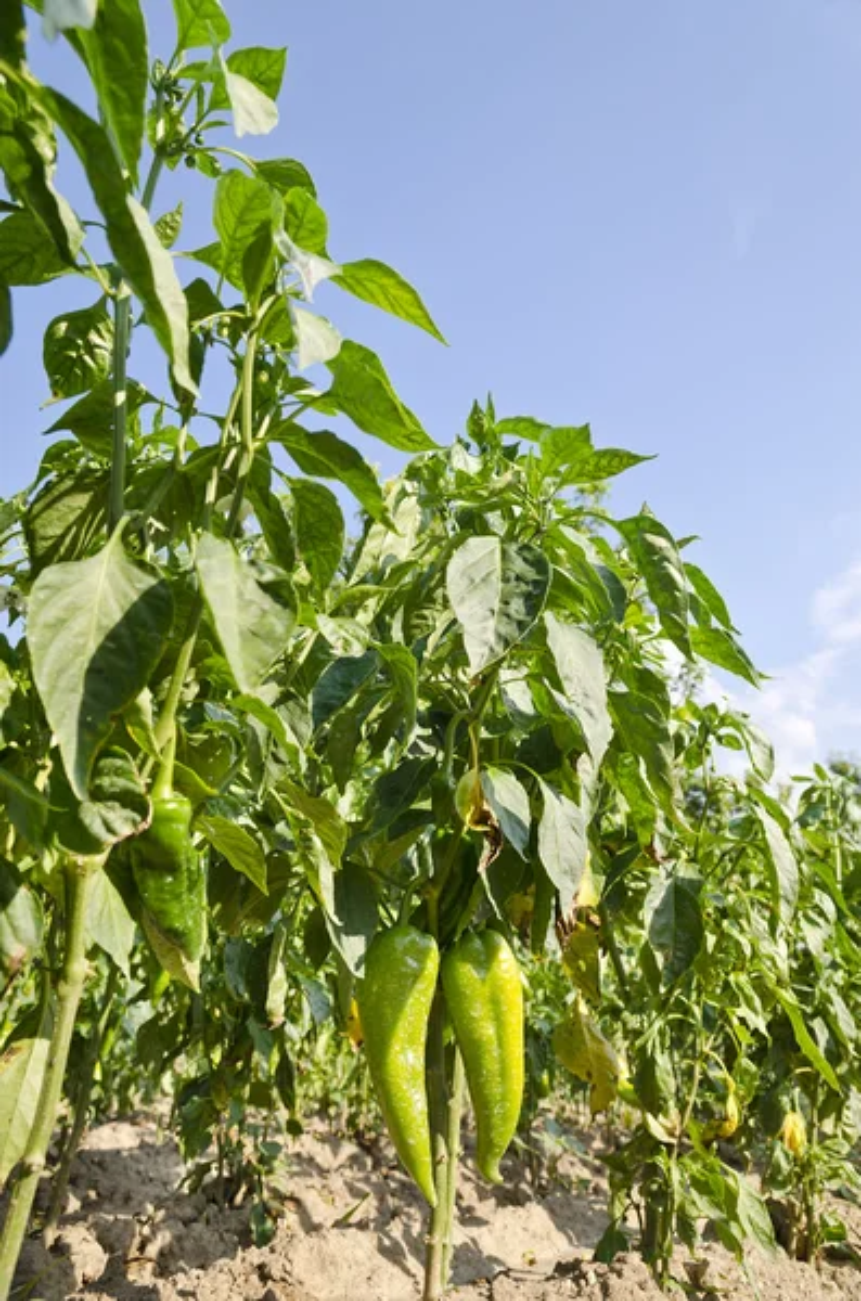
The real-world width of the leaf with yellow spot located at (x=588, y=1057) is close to 3.2 cm.
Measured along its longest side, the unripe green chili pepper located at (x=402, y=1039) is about 12.6 cm.
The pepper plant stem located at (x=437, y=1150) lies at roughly 69.2 cm from the camera.
